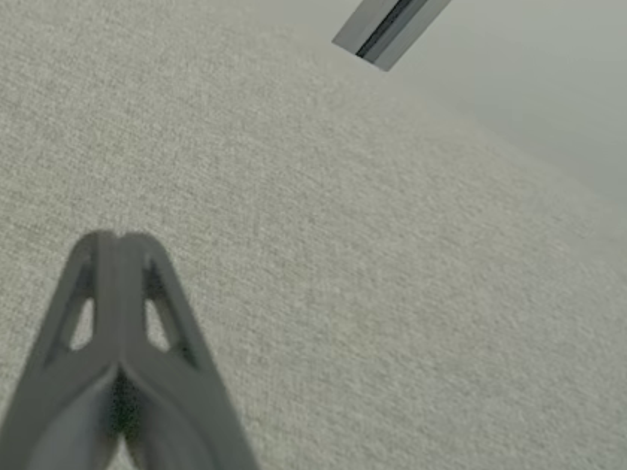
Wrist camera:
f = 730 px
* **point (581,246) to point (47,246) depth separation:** 20 centimeters.
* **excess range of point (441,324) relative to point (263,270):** 4 centimeters.
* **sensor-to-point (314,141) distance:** 31 centimeters.
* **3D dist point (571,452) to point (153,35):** 21 centimeters.
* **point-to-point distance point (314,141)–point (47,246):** 15 centimeters.
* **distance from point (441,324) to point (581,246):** 15 centimeters.
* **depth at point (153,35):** 29 centimeters.
